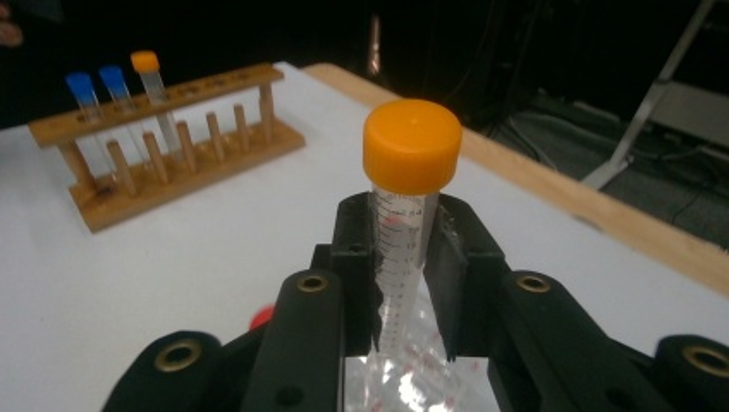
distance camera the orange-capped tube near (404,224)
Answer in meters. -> About 0.077 m
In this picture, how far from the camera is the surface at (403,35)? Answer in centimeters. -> About 150.5 cm
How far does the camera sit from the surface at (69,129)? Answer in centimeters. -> About 31.6 cm
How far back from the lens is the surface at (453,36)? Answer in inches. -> About 56.2 in
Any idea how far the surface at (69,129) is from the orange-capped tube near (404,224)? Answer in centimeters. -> About 35.9 cm
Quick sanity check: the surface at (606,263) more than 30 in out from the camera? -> No
